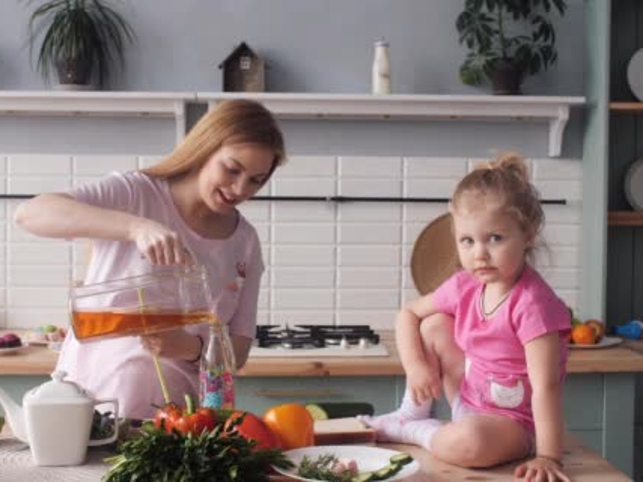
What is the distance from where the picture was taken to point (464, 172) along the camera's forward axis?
3.67m

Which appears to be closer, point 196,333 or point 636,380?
point 196,333

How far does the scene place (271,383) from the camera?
304 centimetres

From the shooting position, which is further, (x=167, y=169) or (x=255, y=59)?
(x=255, y=59)

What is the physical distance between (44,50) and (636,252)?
2.36 metres

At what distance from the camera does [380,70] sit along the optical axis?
3470 millimetres

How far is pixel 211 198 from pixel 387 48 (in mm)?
1687

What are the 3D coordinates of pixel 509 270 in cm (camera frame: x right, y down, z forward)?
(36, 6, 186)

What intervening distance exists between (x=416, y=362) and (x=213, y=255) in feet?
1.68

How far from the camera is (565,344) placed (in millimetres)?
1851

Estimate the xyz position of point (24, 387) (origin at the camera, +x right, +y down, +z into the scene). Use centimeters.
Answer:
(-94, 47, 298)

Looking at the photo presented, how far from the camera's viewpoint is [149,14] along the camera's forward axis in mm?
3579

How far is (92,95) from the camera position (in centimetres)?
334

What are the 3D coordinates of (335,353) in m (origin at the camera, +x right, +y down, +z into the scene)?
(0.04, 0.36, 3.09)

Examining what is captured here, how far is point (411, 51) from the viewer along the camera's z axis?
11.9 ft

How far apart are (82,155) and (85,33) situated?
46 cm

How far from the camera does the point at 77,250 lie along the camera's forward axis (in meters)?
3.56

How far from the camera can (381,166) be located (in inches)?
143

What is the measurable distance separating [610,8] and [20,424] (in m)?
2.68

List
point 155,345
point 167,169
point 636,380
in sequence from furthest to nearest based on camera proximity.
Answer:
point 636,380 → point 167,169 → point 155,345

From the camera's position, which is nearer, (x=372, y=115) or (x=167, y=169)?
(x=167, y=169)

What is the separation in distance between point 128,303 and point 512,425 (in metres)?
0.71

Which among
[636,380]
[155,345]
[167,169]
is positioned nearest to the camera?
[155,345]
